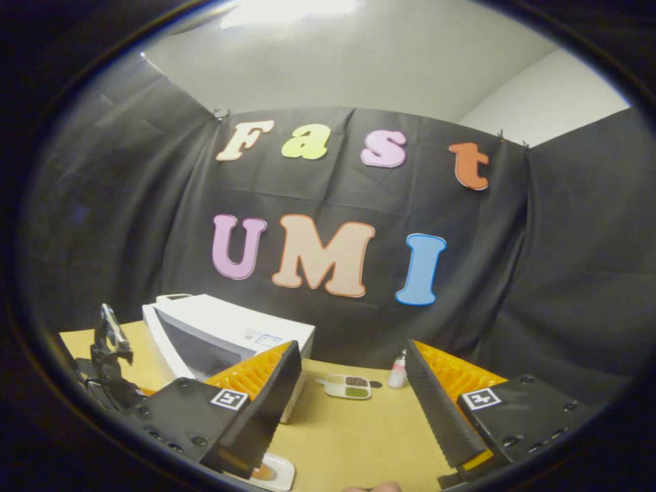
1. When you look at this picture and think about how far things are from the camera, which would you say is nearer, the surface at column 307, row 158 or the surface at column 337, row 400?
The surface at column 337, row 400 is closer.
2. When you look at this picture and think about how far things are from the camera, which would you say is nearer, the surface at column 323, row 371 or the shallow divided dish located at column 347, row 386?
The shallow divided dish located at column 347, row 386 is closer.
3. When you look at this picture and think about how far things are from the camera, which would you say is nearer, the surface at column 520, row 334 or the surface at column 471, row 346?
The surface at column 520, row 334 is closer.
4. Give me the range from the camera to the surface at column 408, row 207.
Close to 76.7 centimeters.
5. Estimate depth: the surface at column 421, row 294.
Maybe 75.2 centimeters.
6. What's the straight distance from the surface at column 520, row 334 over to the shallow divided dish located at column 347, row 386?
About 67.1 centimeters.
